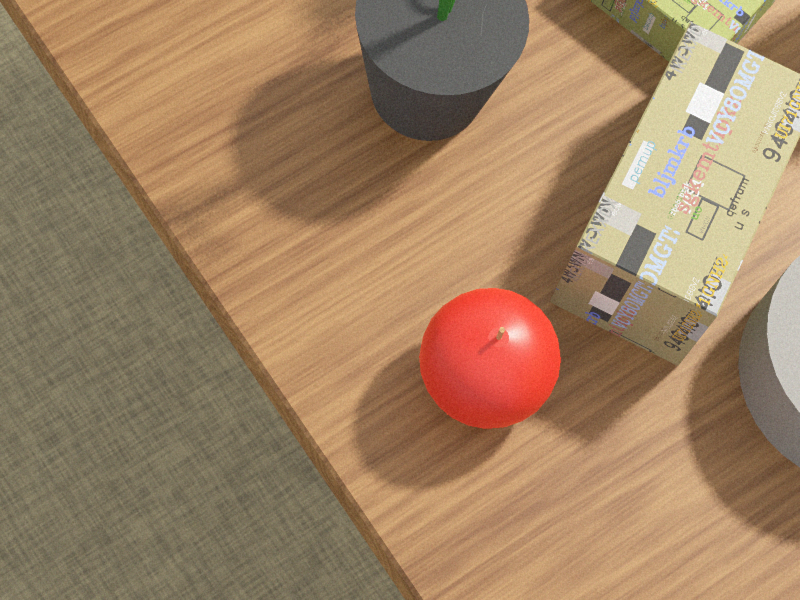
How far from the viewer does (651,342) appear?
79.2 cm

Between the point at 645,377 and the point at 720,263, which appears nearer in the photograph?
the point at 720,263

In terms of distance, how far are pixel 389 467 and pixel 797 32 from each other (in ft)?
1.058

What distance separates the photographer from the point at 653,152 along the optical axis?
760 millimetres

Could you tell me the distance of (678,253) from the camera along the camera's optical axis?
0.743 meters

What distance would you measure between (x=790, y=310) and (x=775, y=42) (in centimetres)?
17.6

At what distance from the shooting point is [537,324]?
745mm

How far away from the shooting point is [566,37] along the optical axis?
86.0cm

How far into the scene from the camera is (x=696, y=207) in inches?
29.59

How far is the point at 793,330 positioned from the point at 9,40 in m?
0.994

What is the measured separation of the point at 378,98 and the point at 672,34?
0.510 ft

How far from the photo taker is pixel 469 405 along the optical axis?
0.741 m

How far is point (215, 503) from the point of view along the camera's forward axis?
1.417 metres

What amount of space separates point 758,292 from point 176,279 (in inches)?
30.09

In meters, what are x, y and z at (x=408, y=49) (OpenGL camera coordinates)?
(0.004, 0.116, -0.766)

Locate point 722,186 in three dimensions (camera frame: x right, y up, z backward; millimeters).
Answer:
(147, 52, -757)

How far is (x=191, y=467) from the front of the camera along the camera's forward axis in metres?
1.426

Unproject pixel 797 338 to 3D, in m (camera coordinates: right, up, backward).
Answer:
(0.182, -0.018, -0.761)

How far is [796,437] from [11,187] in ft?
3.028
